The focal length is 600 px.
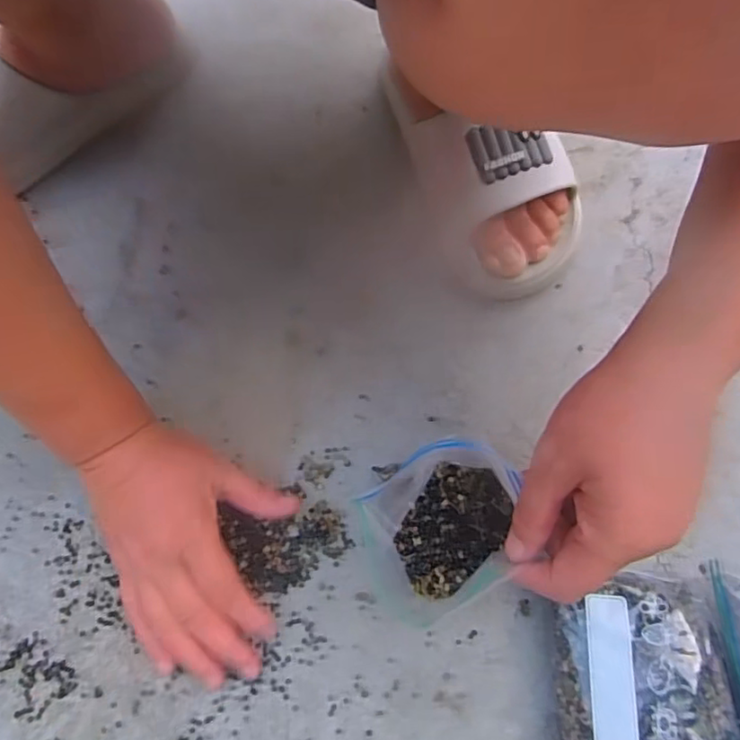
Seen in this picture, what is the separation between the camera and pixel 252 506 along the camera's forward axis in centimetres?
39.8

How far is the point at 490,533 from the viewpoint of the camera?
0.371 m

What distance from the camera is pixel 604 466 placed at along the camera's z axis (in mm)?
255

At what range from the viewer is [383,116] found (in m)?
0.559

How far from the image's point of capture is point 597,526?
257mm

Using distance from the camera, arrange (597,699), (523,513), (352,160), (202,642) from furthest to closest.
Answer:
(352,160) > (202,642) > (597,699) > (523,513)

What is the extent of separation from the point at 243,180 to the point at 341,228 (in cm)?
10.2

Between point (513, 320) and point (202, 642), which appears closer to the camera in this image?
point (202, 642)

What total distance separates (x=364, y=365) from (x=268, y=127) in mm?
261

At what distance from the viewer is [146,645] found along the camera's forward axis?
0.391 m

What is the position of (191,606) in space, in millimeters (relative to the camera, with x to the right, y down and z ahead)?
(-110, 146, 375)

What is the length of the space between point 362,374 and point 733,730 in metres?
0.326

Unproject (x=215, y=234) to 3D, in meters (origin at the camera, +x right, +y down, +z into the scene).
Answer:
(-0.133, -0.117, 0.532)

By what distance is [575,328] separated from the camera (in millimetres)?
458

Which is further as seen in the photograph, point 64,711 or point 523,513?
point 64,711

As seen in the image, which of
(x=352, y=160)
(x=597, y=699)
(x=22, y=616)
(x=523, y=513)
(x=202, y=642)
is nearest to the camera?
(x=523, y=513)

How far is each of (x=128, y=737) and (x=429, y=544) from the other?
23.1cm

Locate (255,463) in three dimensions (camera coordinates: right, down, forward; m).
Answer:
(-0.084, 0.069, 0.447)

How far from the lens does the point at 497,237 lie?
46.6cm

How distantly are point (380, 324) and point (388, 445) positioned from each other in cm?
10.5

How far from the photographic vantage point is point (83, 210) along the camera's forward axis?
0.532 meters

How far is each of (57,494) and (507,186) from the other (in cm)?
40.6

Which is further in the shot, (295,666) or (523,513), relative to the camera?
(295,666)
